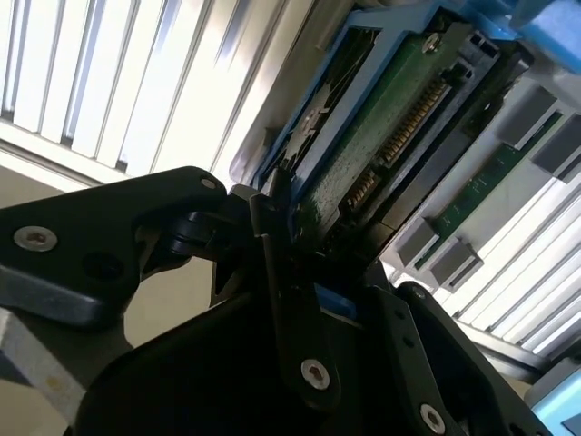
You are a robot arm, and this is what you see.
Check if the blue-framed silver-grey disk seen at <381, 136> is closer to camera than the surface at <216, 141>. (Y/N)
Y
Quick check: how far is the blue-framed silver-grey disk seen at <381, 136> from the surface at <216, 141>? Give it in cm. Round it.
About 18cm
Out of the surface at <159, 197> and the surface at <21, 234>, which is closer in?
The surface at <21, 234>
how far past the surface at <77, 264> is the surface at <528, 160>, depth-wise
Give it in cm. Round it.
About 18cm
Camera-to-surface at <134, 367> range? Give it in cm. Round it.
About 6cm
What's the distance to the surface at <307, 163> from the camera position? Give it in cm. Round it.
About 14cm
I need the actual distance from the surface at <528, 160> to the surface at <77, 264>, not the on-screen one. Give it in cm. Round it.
About 28cm
